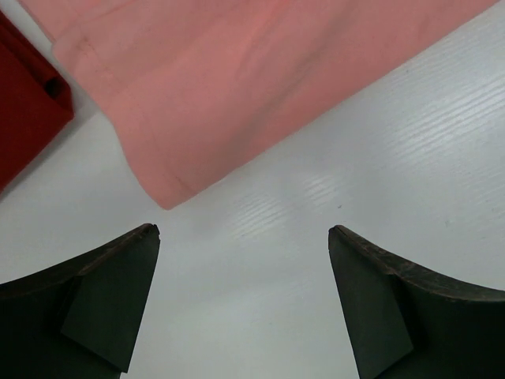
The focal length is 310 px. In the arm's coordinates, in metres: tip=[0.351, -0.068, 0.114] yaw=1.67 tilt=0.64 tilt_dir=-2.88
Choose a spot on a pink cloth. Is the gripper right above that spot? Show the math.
Pink cloth: pixel (200, 83)
Going straight down, the gripper lands at: (262, 183)
Error right in the picture ≈ -0.041 m
Error up in the picture ≈ 0.073 m
Picture right, in the arm's axes = (cos(yaw), sin(yaw)) = (cos(1.67), sin(1.67)) = (-0.099, 0.995)
Picture up, in the arm's axes = (-sin(yaw), cos(yaw)) = (-0.995, -0.099)
Move = error right × picture right + error up × picture up = -0.041 × (-0.099, 0.995) + 0.073 × (-0.995, -0.099) = (-0.069, -0.048) m
New position = tip + move = (0.351, -0.068) + (-0.069, -0.048) = (0.282, -0.116) m
Distance to move = √((-0.069)² + (-0.048)²) = 0.084 m
Lined up (within 0.02 m)? 0.084 ≥ 0.02, so no
